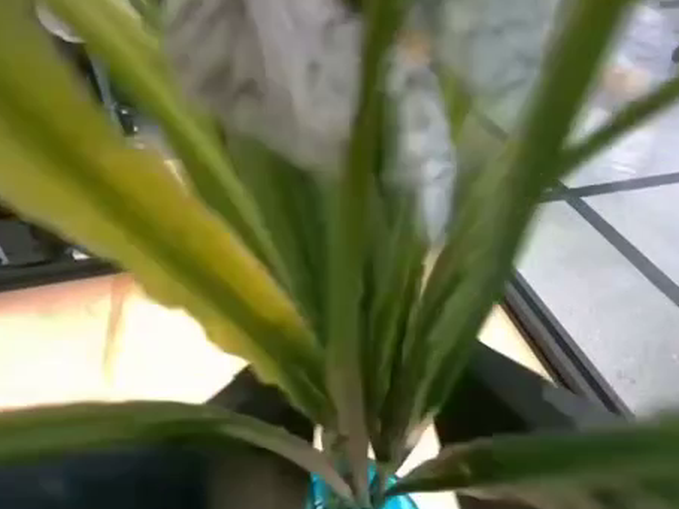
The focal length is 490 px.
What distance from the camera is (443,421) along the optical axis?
9.1 centimetres

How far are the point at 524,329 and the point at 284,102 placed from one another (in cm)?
33.0

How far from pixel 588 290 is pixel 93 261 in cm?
156.1

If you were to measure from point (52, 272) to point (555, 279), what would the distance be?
1558mm

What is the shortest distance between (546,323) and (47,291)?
0.39 meters

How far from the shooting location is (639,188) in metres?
2.03

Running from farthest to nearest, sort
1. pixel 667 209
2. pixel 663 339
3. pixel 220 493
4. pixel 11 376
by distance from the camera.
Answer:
pixel 667 209 > pixel 663 339 > pixel 11 376 > pixel 220 493

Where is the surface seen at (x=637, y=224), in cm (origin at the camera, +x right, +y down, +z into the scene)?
(113.3, -11.3, 184.6)

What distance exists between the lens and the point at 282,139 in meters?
0.07

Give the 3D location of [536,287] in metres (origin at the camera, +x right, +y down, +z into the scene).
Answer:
(0.642, 0.108, 1.587)

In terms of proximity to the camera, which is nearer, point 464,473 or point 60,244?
point 464,473

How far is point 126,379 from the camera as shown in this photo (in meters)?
0.33

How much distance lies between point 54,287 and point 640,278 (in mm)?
1748

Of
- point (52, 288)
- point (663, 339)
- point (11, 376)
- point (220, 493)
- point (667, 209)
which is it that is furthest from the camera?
point (667, 209)

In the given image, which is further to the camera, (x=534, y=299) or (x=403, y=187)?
(x=534, y=299)

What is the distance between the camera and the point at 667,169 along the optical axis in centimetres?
215.0

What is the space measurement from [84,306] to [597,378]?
374 millimetres

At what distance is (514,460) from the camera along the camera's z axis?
0.07 m

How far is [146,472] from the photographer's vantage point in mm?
35

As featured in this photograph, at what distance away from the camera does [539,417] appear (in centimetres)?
6.4

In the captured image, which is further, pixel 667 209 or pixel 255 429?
pixel 667 209

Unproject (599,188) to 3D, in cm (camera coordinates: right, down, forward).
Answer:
(108.6, -27.5, 203.2)

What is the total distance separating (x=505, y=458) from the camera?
67mm
